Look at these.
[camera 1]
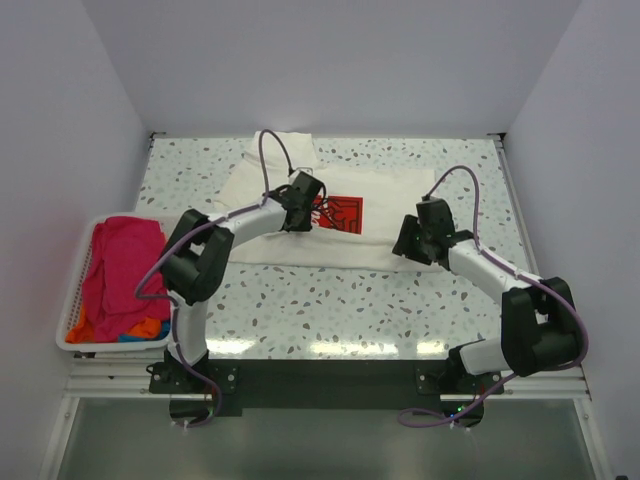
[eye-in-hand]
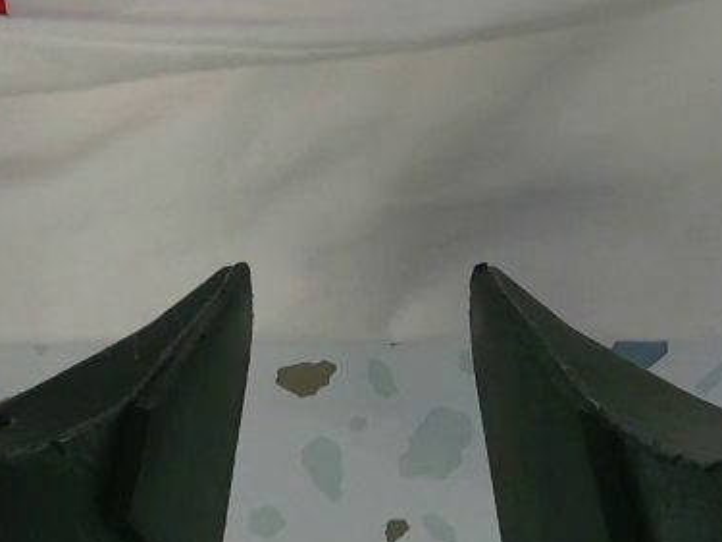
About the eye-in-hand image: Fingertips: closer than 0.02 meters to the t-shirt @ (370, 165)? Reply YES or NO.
NO
